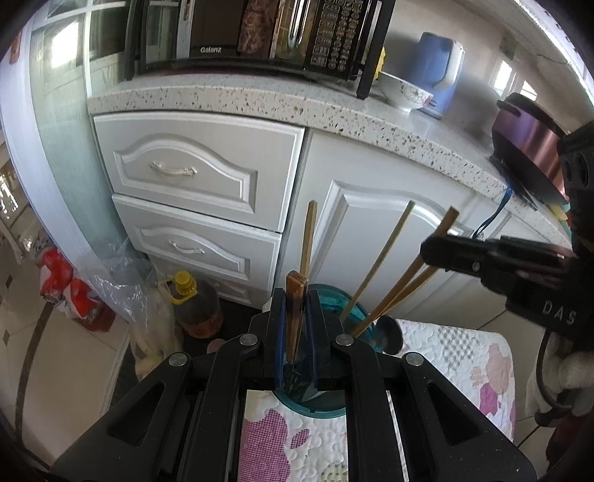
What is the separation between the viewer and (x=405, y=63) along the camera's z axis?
1.487ft

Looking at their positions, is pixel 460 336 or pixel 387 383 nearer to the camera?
pixel 387 383

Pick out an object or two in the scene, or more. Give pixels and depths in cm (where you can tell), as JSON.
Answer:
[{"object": "speckled counter", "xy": [259, 99], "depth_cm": 26.7}, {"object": "oil bottle", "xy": [193, 307], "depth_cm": 56.1}, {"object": "teal cup", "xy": [330, 412], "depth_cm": 15.8}, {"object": "brown wooden handle", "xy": [294, 318], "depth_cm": 11.8}, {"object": "microwave", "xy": [259, 33]}, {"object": "quilted patchwork cloth", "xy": [463, 356], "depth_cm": 31.5}]

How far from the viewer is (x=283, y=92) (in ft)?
0.863

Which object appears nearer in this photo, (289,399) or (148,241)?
(289,399)

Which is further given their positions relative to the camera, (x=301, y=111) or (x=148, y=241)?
(x=148, y=241)

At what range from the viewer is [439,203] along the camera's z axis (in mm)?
353

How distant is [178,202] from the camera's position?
1.439 feet

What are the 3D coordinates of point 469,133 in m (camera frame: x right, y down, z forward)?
(0.614, -0.382, 0.558)

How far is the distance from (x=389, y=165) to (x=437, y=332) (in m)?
0.315

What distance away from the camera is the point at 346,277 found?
55.8 cm

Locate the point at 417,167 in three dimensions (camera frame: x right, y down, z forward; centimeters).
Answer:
(19.4, -11.8, 30.8)

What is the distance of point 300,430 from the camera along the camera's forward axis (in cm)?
22.3

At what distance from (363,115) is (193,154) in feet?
0.910

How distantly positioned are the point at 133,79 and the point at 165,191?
1.029ft

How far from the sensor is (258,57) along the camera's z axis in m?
0.301

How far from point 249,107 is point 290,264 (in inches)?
15.01

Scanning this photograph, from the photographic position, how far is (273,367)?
71mm
